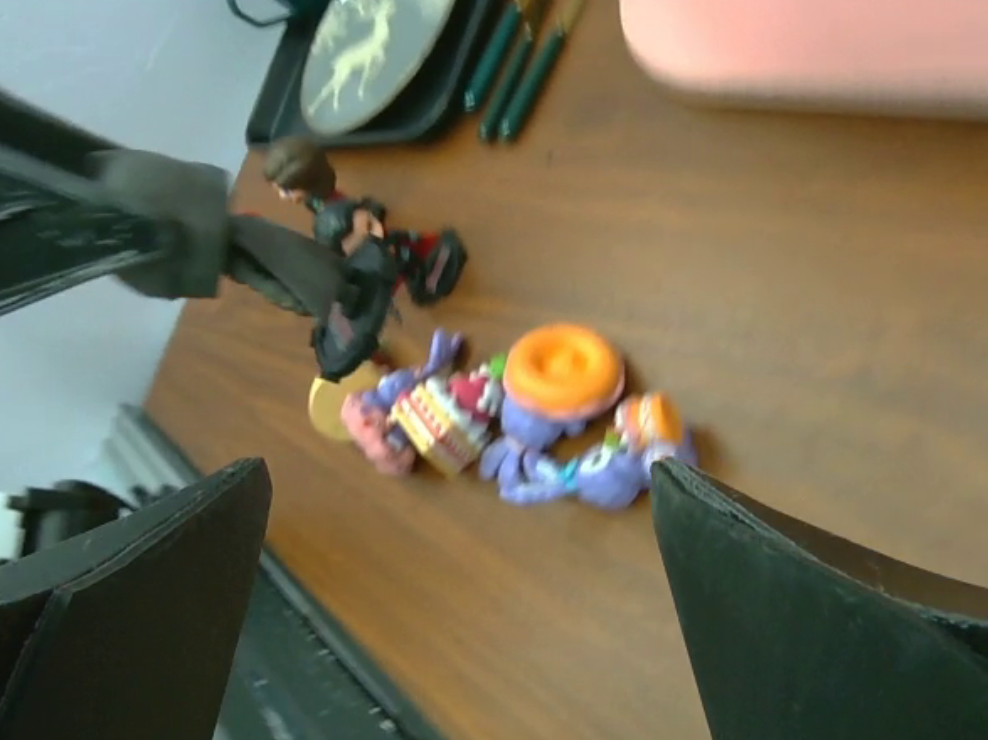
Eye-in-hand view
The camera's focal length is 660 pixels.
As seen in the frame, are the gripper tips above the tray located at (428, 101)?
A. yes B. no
B. no

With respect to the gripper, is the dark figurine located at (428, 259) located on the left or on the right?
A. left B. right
A. left

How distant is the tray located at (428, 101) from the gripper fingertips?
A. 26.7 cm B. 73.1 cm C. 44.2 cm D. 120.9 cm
C. 44.2 cm

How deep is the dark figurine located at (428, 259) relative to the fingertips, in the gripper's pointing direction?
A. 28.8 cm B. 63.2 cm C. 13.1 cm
A. 28.8 cm

